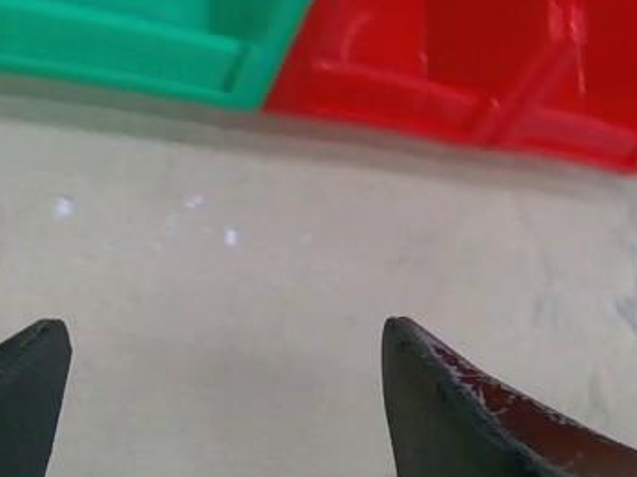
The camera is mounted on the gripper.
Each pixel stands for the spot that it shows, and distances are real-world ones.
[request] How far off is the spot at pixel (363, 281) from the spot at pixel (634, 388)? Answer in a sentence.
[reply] A straight line from the spot at pixel (634, 388) to the spot at pixel (363, 281) would be 205 mm long.
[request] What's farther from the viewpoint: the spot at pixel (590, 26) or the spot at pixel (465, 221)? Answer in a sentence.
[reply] Between the spot at pixel (590, 26) and the spot at pixel (465, 221), the object deeper in the scene is the spot at pixel (590, 26).
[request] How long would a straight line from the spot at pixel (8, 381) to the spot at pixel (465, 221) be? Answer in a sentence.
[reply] In the real scene, the spot at pixel (8, 381) and the spot at pixel (465, 221) are separated by 294 mm, point to point.
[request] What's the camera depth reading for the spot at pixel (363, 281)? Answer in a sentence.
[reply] The distance between the lens and the spot at pixel (363, 281) is 336 mm.
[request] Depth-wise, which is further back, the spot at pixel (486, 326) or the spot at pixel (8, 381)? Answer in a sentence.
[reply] Between the spot at pixel (486, 326) and the spot at pixel (8, 381), the object deeper in the scene is the spot at pixel (486, 326).
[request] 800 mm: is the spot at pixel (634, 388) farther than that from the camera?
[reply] nope
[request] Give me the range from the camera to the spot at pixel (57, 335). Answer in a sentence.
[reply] From where the picture was taken, the spot at pixel (57, 335) is about 140 mm away.
